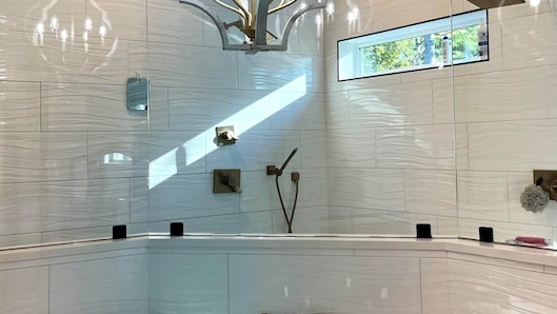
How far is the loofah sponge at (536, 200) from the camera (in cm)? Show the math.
Endpoints: (519, 200), (550, 199)
True span ≈ 10.4 cm
Span in the image = √((550 - 519)² + (200 - 199)²) = 31 px
Focal length ≈ 600 px
Depth = focal length × true span / span in the image = 600 × 10.4 / 31 = 201.3 cm
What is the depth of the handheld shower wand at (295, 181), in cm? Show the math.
Endpoints: (286, 157), (292, 233)
True span ≈ 29.1 cm
Span in the image = √((292 - 286)² + (233 - 157)²) = 76 px
Depth = focal length × true span / span in the image = 600 × 29.1 / 76 = 229.7 cm
